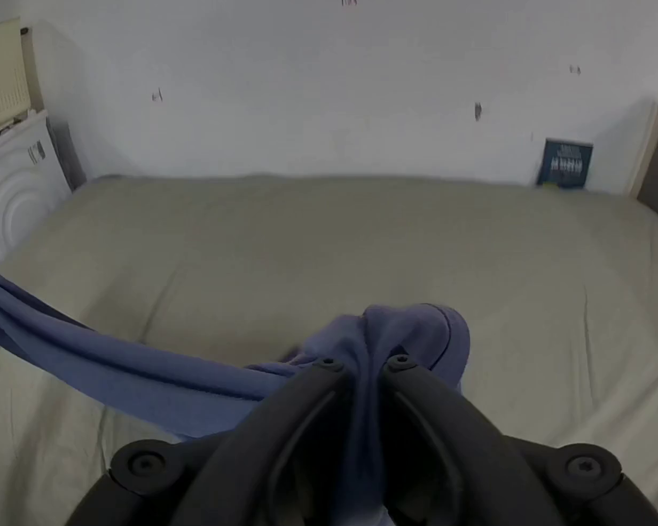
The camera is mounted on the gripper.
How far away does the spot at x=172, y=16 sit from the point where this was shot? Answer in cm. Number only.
60.6
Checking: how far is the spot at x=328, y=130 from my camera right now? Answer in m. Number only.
0.772
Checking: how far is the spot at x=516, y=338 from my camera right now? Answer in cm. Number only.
36.3
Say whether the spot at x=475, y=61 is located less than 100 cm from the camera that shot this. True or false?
True.
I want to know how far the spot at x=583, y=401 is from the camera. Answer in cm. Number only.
26.9
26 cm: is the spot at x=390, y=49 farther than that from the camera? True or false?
True.
